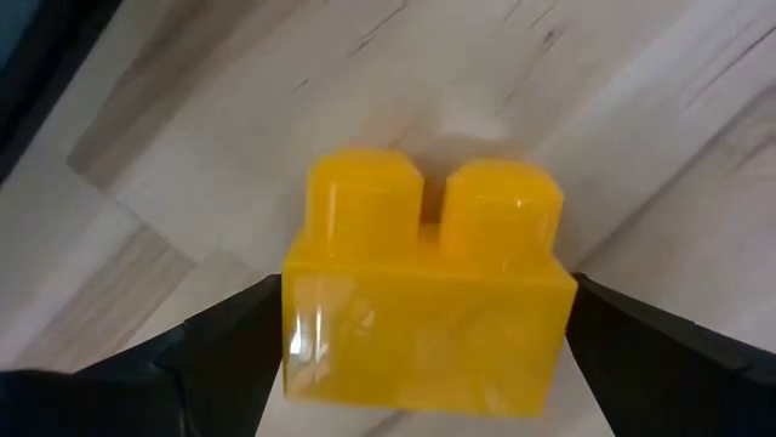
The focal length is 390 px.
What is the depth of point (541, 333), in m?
0.087
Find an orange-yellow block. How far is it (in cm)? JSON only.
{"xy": [427, 305], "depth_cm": 8.6}
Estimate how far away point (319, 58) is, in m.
0.096
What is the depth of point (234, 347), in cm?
7.4
